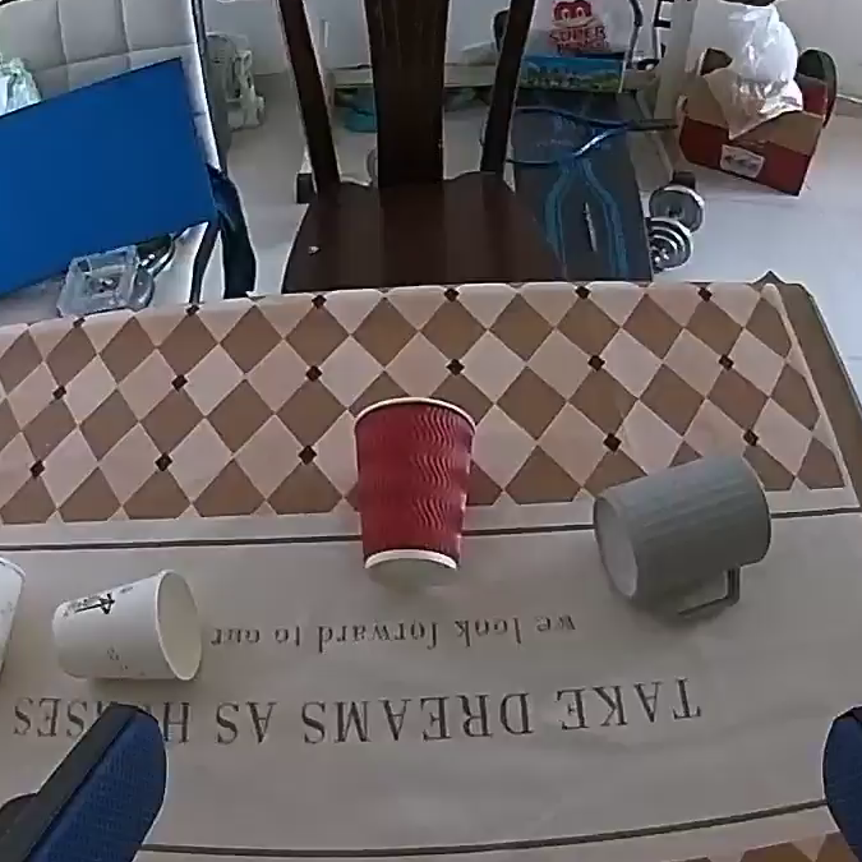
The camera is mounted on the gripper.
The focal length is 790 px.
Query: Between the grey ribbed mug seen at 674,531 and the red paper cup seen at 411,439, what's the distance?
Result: roughly 7.3 in
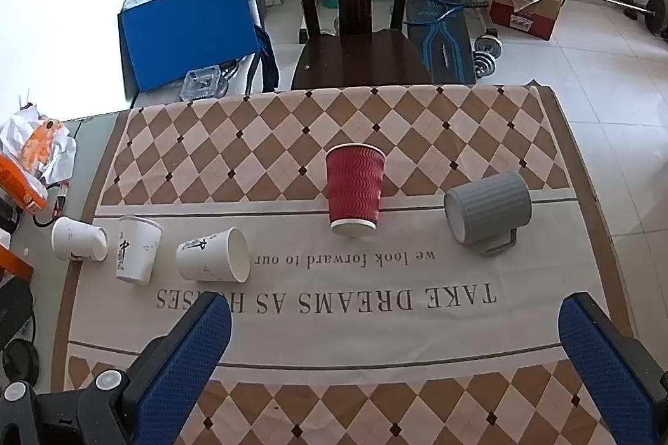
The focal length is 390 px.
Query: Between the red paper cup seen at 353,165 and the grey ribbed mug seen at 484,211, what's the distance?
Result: roughly 7.3 in
